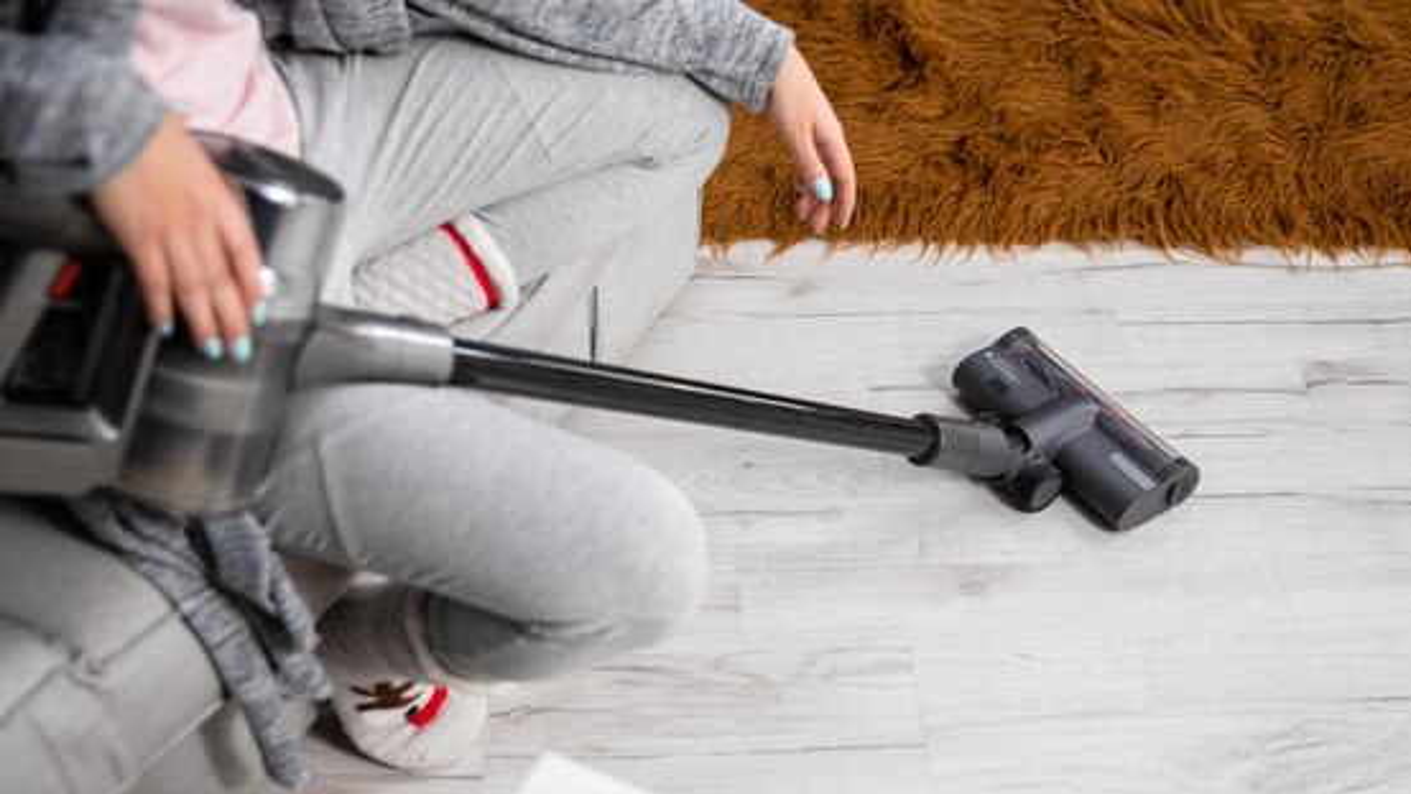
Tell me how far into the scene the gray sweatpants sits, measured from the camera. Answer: ~2.20 meters.
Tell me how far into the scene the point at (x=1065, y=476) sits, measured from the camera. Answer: ~2.99 meters.
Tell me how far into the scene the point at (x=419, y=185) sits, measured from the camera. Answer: ~2.49 meters.
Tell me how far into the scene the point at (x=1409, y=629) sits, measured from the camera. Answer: ~2.91 meters.
